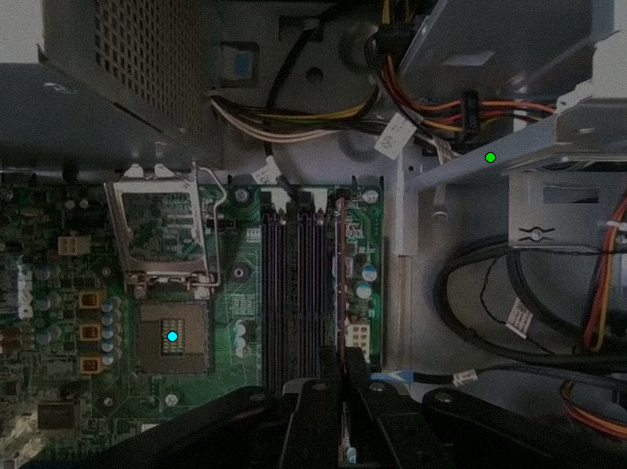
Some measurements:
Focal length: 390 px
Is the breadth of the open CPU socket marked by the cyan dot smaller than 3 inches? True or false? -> true
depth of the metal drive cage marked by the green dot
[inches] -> 4.5
